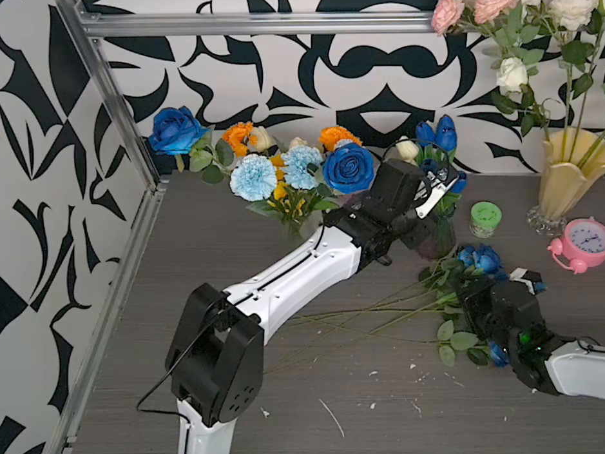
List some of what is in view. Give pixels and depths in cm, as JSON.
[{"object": "white rose stems", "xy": [575, 13], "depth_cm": 87.1}, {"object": "blue orange mixed bouquet", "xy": [287, 177], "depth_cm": 73.5}]
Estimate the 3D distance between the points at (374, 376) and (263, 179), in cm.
42.4
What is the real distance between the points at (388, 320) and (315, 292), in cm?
40.1
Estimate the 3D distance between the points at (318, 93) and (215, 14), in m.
0.265
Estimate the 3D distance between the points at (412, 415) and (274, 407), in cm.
24.6
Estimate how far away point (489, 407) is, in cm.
87.8
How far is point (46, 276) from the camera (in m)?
0.868
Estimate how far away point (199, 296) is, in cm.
51.0
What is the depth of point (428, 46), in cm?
102.0
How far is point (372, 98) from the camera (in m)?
1.109
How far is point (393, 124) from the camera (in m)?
1.156
